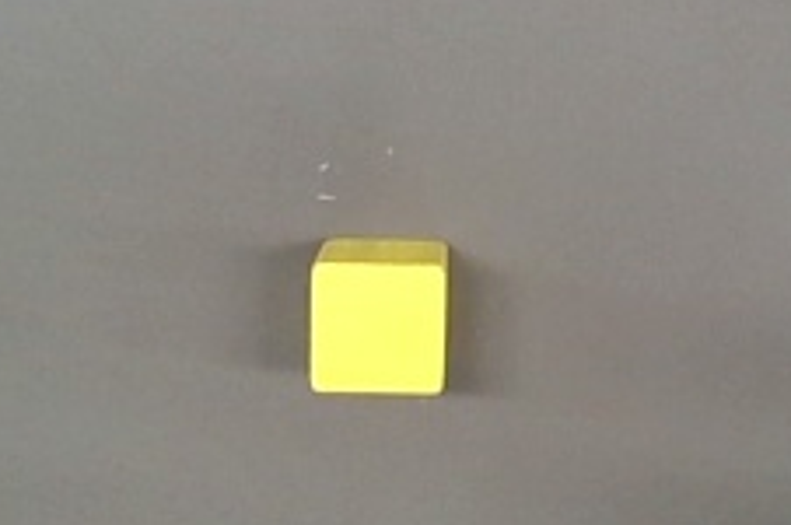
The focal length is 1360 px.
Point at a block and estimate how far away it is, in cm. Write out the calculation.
Position in the image: (379, 316)
Opposite edges: (306, 318), (449, 318)
Size in pixels = 449 - 306 = 143 px
Actual size ≈ 5.3 cm
Depth = focal length * actual size / size in pixels = 1360 * 5.3 / 143 = 50.4 cm
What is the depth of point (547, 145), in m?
0.54
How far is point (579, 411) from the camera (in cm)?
55.5
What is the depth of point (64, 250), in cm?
54.9
